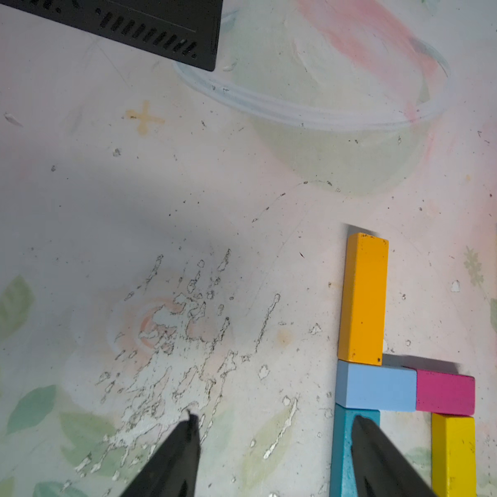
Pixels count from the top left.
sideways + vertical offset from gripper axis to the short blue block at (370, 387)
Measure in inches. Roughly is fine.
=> 3 in to the right / 3 in down
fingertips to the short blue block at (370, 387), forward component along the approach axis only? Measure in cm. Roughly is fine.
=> ~8 cm
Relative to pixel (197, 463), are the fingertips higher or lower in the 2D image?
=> higher
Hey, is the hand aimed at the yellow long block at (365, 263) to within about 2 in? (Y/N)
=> N
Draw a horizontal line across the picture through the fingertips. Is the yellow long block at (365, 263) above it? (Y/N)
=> Y
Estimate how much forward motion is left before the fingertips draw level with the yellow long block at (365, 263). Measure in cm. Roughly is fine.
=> ~12 cm
